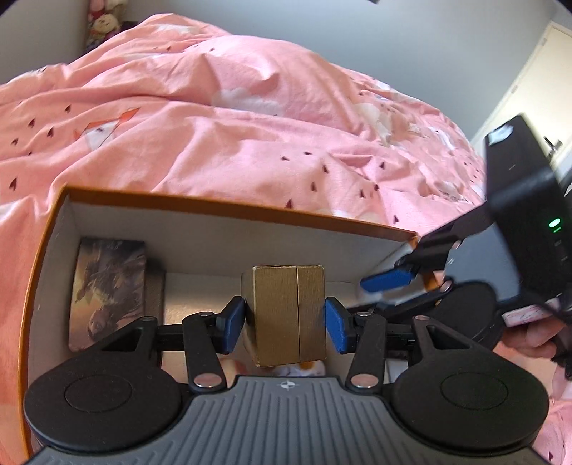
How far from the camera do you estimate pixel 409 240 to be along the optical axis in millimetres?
240

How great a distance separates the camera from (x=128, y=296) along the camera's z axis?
0.162 m

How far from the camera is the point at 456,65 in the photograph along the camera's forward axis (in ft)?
4.754

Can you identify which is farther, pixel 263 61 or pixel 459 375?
pixel 263 61

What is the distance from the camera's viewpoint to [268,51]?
436 mm

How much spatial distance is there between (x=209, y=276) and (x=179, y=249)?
2.20 inches

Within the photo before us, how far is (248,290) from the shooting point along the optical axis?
14.7cm

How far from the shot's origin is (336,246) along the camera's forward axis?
239mm

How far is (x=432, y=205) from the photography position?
355mm

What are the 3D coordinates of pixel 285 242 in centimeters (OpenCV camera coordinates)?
(-0.2, 0.2, 22.2)

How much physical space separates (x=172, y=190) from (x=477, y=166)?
112.4 cm

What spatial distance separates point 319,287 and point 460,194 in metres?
0.643

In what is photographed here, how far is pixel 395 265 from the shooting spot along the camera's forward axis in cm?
21.0

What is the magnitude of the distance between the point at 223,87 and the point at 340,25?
4.958ft

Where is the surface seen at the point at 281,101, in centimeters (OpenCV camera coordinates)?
(-1.0, -26.0, 45.5)

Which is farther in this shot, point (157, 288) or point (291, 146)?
point (291, 146)

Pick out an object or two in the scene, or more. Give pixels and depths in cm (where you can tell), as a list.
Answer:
- bed (221, 118)
- book (106, 290): 15.6 cm
- open storage box (228, 205): 17.3 cm
- white door (536, 71)
- small brown cardboard box (290, 314): 14.0 cm
- plain grey wall (393, 43): 139.5 cm
